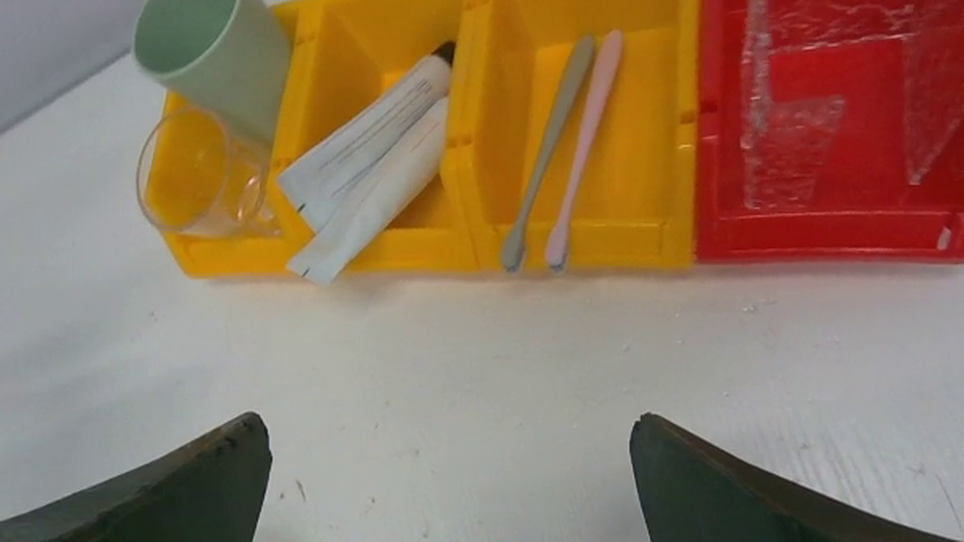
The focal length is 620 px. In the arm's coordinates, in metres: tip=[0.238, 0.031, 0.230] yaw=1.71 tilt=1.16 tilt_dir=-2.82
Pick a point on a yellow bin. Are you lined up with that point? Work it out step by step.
Yellow bin: at (515, 18)
Where the gripper would land, going straight down: (608, 473)
Error right in the image ≈ -0.032 m
Error up in the image ≈ 0.274 m
Image right, in the arm's axes = (cos(yaw), sin(yaw)) = (cos(1.71), sin(1.71)) = (-0.139, 0.990)
Image up, in the arm's axes = (-sin(yaw), cos(yaw)) = (-0.990, -0.139)
Move = error right × image right + error up × image up = -0.032 × (-0.139, 0.990) + 0.274 × (-0.990, -0.139) = (-0.267, -0.070) m
New position = tip + move = (0.238, 0.031) + (-0.267, -0.070) = (-0.029, -0.039) m
Length of the move = √((-0.267)² + (-0.070)²) = 0.276 m
Lined up (within 0.02 m)? 0.276 ≥ 0.02, so no
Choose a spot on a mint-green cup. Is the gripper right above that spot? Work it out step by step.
Mint-green cup: at (211, 58)
Where the gripper would land, going straight down: (608, 473)
Error right in the image ≈ -0.190 m
Error up in the image ≈ 0.232 m
Image right, in the arm's axes = (cos(yaw), sin(yaw)) = (cos(1.71), sin(1.71)) = (-0.139, 0.990)
Image up, in the arm's axes = (-sin(yaw), cos(yaw)) = (-0.990, -0.139)
Move = error right × image right + error up × image up = -0.190 × (-0.139, 0.990) + 0.232 × (-0.990, -0.139) = (-0.203, -0.220) m
New position = tip + move = (0.238, 0.031) + (-0.203, -0.220) = (0.035, -0.189) m
Length of the move = √((-0.203)² + (-0.220)²) = 0.299 m
Lined up (within 0.02 m)? 0.299 ≥ 0.02, so no
